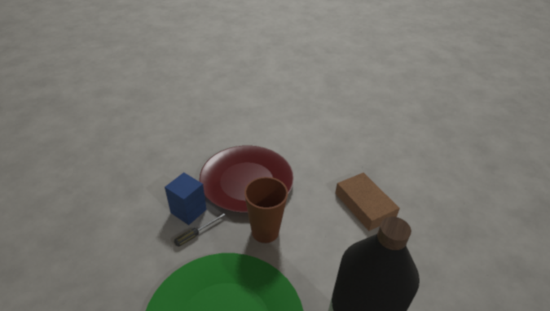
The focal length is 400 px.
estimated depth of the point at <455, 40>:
55.3 inches.
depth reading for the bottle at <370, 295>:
16.7 inches.
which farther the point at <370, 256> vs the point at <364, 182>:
The point at <364, 182>.
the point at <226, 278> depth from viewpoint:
27.3 inches.
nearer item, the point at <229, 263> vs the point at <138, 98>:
The point at <229, 263>.
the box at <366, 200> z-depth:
31.6 inches.
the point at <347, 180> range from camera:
33.2 inches.
